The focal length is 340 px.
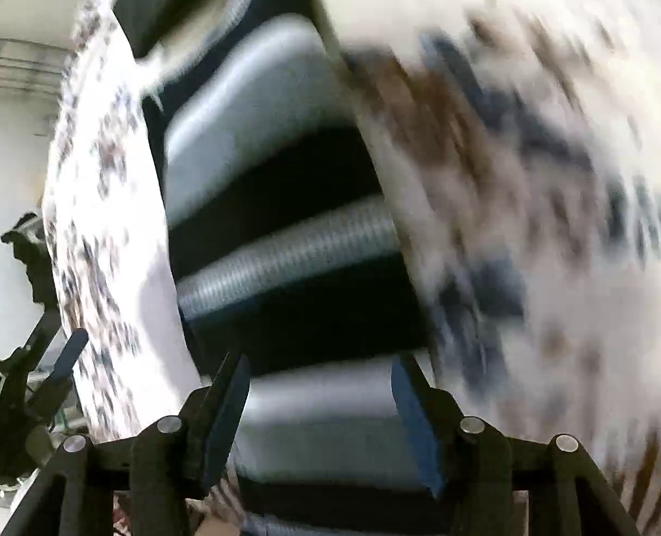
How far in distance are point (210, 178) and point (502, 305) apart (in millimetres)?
241

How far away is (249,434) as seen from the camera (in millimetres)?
262

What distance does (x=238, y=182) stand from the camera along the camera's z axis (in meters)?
0.245

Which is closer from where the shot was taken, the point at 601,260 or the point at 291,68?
the point at 601,260

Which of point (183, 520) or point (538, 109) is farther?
point (538, 109)

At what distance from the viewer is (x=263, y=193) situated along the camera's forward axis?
0.234 m

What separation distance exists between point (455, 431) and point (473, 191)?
16.6 centimetres

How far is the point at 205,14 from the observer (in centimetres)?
27.0

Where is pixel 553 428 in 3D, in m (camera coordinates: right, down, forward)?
(0.154, 0.110, 0.173)

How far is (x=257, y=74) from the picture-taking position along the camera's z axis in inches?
9.09

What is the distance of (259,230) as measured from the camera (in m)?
0.238

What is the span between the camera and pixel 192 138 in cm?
27.3

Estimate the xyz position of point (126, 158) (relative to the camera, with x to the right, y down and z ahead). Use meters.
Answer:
(-0.298, -0.160, 0.406)

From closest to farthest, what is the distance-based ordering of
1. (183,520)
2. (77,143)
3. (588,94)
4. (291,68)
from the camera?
(183,520) → (588,94) → (291,68) → (77,143)

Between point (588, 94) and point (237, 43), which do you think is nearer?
point (588, 94)

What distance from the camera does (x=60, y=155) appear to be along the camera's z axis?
62.4cm

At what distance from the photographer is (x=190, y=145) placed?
0.897 ft

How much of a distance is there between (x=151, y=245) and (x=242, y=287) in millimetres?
193

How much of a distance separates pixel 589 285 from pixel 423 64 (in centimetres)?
18.8

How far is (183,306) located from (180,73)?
24.6cm

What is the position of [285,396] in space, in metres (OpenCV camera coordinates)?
(-0.034, 0.097, 0.238)

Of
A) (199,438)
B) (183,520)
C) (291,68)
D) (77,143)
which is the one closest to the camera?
(183,520)

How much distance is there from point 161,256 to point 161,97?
18.6cm
